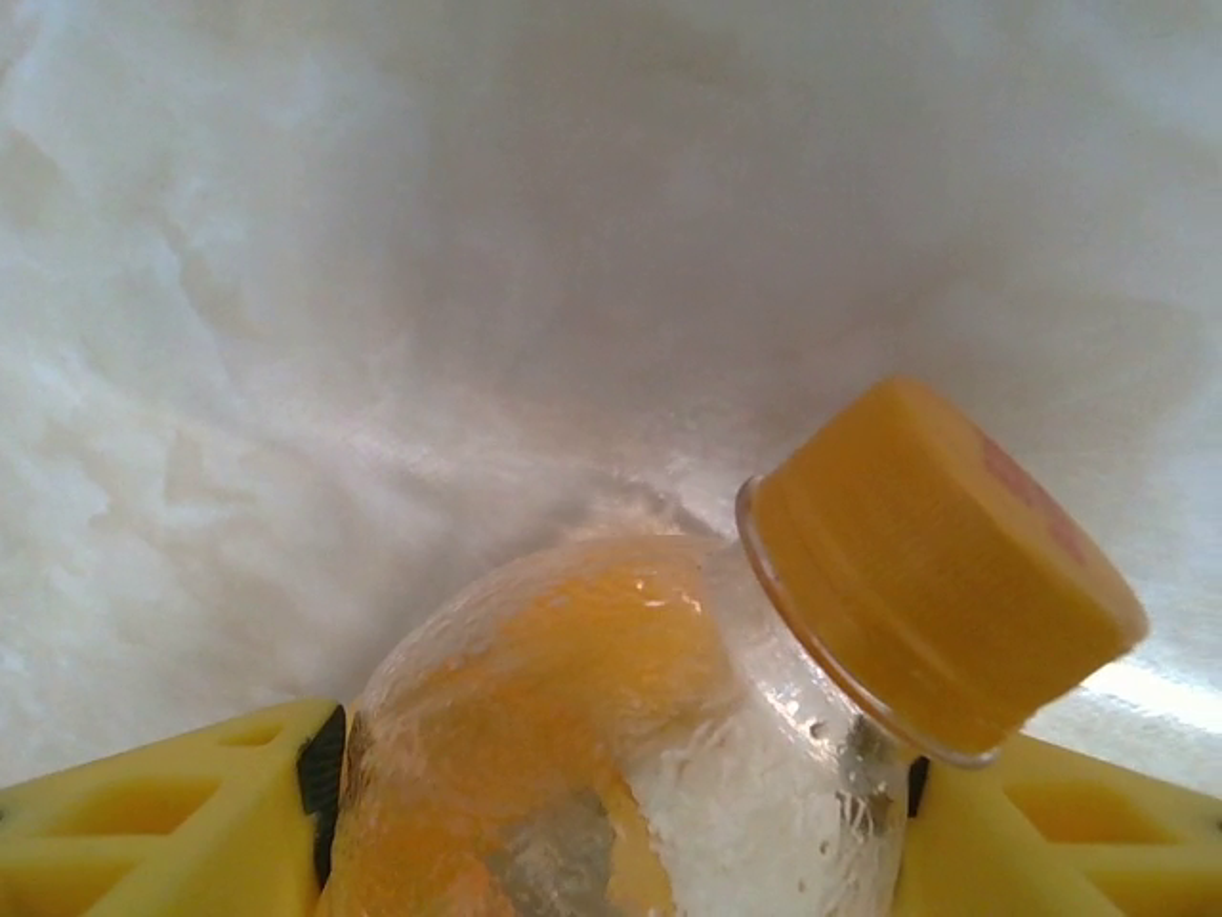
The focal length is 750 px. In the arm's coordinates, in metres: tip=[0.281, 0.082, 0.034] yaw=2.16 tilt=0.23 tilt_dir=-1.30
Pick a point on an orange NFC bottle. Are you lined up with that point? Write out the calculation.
Orange NFC bottle: at (659, 725)
Spot straight below the gripper: (640, 625)
Gap right in the picture ≈ 0.009 m
Gap up in the picture ≈ 0.019 m (measured parallel to the ground, though from here the point appears below the landing spot)
Picture right, in the arm's axes = (cos(yaw), sin(yaw)) = (cos(2.16), sin(2.16)) = (-0.556, 0.831)
Picture up, in the arm's axes = (-sin(yaw), cos(yaw)) = (-0.831, -0.556)
Move = gap right · picture right + gap up · picture up = 0.009 · (-0.556, 0.831) + 0.019 · (-0.831, -0.556) = (-0.021, -0.003) m
Goal = tip + move = (0.281, 0.082) + (-0.021, -0.003) = (0.260, 0.079) m
Length of the move = √((-0.021)² + (-0.003)²) = 0.021 m
Lined up (within 0.02 m)? 0.021 ≥ 0.02, so no
